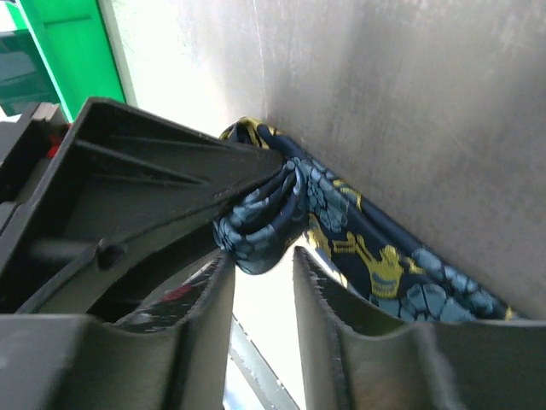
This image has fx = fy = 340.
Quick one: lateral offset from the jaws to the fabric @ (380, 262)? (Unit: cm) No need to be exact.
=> 4 to the right
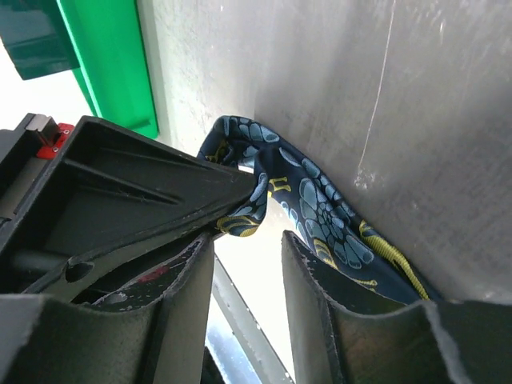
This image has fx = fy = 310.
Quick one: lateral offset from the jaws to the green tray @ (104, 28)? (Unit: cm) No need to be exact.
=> 13 to the left
